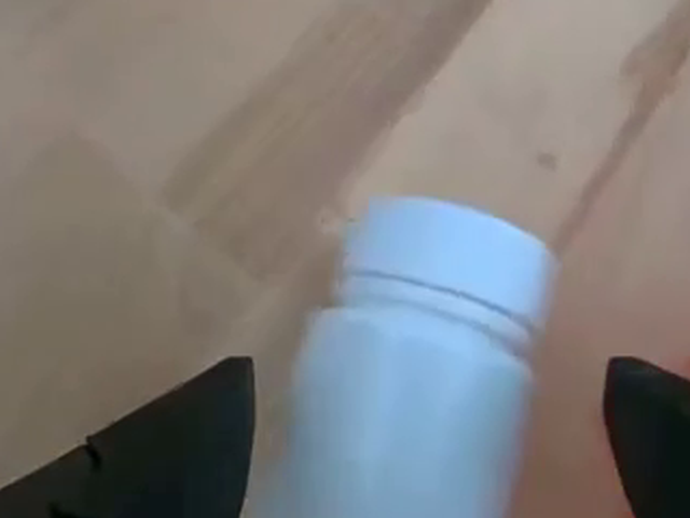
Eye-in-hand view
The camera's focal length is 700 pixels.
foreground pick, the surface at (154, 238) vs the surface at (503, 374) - the surface at (503, 374)
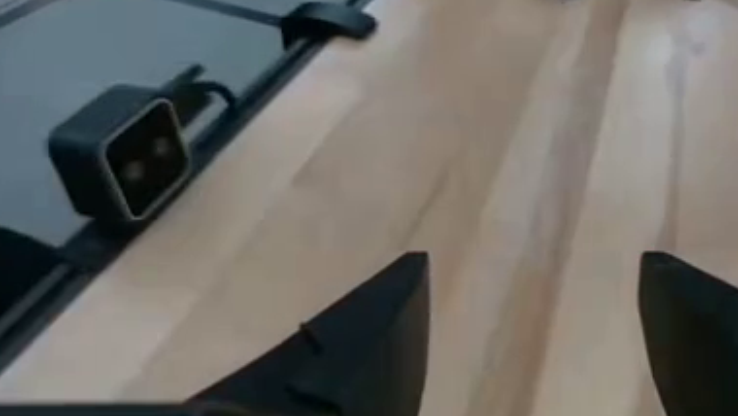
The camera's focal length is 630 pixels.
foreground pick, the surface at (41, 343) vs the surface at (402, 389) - the surface at (402, 389)
